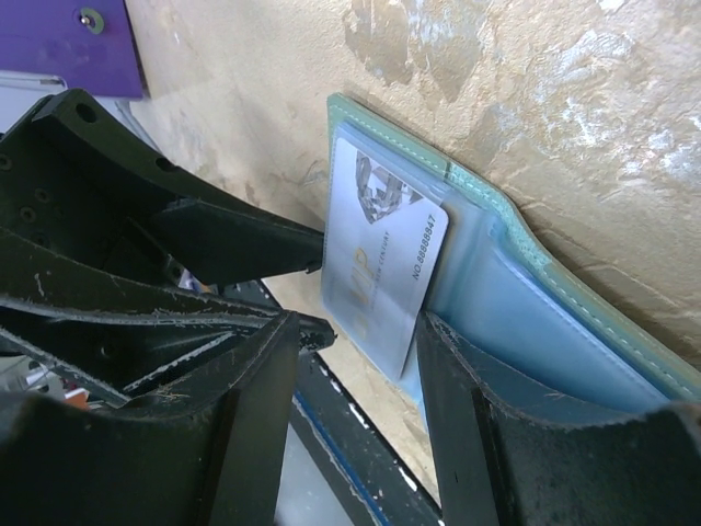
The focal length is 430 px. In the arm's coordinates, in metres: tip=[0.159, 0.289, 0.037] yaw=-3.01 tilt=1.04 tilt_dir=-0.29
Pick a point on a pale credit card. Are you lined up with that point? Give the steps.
Pale credit card: at (386, 229)
Spot straight below the gripper: (392, 307)
Error right in the picture ≈ -0.003 m
Error up in the picture ≈ 0.030 m
Picture right, in the arm's axes = (cos(yaw), sin(yaw)) = (cos(-3.01), sin(-3.01)) = (-0.991, -0.131)
Picture up, in the arm's axes = (-sin(yaw), cos(yaw)) = (0.131, -0.991)
Move = error right × picture right + error up × picture up = -0.003 × (-0.991, -0.131) + 0.030 × (0.131, -0.991) = (0.007, -0.029) m
Target = tip + move = (0.159, 0.289) + (0.007, -0.029) = (0.166, 0.260) m
Length of the move = √(0.007² + (-0.029)²) = 0.030 m
Lined up (within 0.02 m)? 0.030 ≥ 0.02, so no
